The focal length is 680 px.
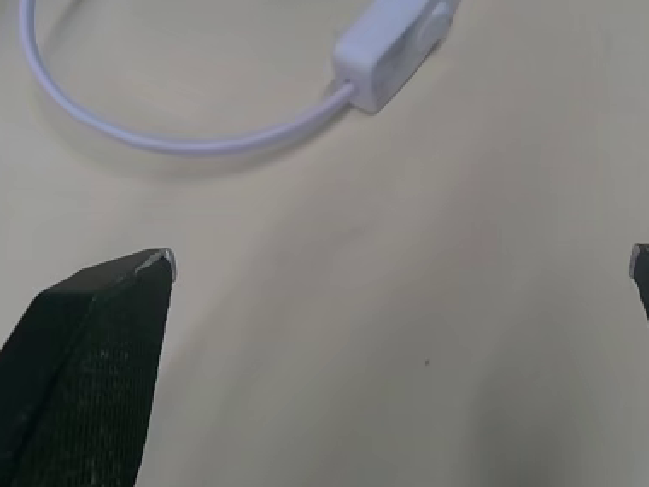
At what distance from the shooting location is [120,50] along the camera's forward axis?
211 mm

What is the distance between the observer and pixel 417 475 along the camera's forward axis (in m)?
0.152

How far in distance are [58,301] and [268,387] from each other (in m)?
0.092

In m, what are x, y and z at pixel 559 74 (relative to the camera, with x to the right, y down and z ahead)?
(0.069, -0.050, 0.194)

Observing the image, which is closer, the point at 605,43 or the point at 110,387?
the point at 110,387

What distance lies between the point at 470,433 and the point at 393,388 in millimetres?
20

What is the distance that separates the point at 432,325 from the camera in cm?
16.6

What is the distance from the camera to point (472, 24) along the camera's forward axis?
20.4 cm

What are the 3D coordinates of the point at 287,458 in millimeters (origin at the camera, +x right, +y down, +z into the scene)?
(-8, 49, 155)

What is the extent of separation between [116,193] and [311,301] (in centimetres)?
6.4

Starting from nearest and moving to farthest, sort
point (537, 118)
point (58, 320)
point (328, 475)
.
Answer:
1. point (58, 320)
2. point (328, 475)
3. point (537, 118)

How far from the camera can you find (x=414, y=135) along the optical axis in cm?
19.0

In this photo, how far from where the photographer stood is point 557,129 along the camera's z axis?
0.611 ft

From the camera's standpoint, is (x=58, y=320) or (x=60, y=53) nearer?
(x=58, y=320)

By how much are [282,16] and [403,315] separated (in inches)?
4.16

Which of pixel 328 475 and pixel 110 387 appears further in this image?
pixel 328 475

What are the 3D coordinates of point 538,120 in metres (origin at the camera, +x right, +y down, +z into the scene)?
(0.061, -0.035, 0.188)

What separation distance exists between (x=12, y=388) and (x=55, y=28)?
182mm

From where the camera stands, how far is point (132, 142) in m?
0.186

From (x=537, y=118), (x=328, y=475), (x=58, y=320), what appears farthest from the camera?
(x=537, y=118)

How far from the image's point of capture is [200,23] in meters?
0.213

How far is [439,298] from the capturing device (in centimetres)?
16.9

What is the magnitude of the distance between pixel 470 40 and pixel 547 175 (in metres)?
0.051
